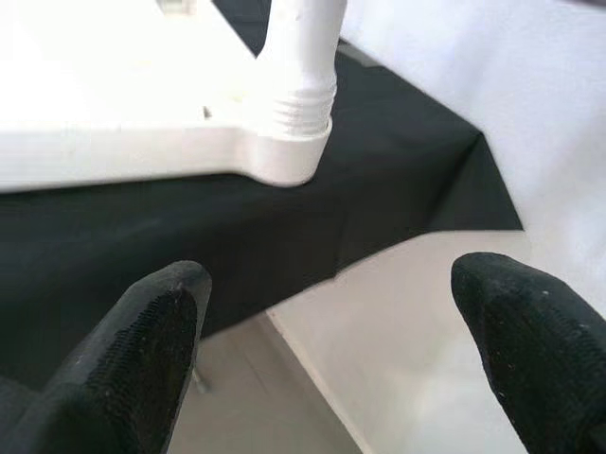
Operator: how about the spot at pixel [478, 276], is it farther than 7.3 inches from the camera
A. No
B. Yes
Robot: A
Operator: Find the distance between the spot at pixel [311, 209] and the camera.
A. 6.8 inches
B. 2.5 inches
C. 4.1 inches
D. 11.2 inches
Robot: D
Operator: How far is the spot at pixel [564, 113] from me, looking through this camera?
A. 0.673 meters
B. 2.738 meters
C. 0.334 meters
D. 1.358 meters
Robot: C
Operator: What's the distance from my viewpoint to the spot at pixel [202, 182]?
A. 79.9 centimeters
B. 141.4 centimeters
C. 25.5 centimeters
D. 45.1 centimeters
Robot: C
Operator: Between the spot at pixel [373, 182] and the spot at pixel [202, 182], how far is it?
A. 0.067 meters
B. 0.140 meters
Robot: B
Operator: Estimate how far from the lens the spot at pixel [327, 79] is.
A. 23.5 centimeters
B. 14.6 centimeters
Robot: A
